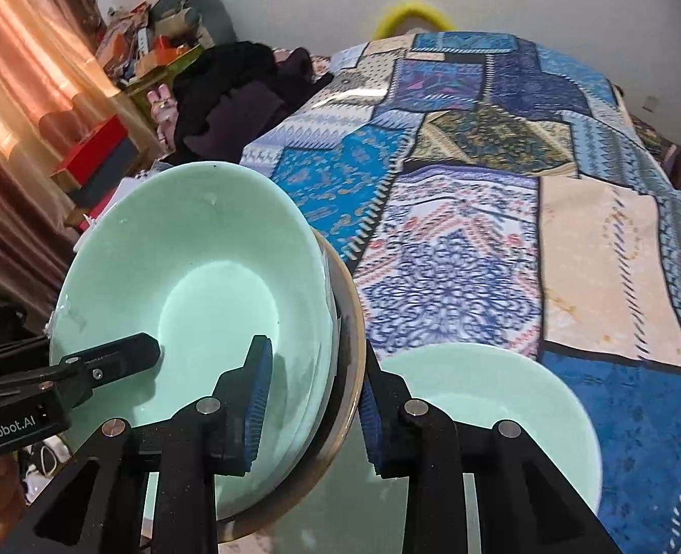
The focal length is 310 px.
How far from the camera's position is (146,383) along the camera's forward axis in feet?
0.443

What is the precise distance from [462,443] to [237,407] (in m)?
0.060

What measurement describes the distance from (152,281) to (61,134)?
166.2cm

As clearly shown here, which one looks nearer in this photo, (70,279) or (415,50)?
(70,279)

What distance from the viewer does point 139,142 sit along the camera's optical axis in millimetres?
1284

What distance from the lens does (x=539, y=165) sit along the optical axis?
0.330 metres

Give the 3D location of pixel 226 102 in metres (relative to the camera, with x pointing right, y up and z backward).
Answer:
(-0.236, 0.377, -0.572)

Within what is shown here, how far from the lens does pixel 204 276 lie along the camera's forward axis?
15.0 cm

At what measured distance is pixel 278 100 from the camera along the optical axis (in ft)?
1.955

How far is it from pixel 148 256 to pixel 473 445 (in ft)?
0.537

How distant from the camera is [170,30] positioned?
3.403 ft

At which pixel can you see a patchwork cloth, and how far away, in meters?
(494,177), 0.288 meters

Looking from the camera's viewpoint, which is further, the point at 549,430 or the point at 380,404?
the point at 549,430

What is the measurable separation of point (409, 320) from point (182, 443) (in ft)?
0.625

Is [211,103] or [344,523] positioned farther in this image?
[211,103]

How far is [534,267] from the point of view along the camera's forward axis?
23.7 centimetres

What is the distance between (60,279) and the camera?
46.63 inches

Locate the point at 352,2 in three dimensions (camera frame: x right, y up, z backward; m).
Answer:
(0.096, 1.217, -1.010)
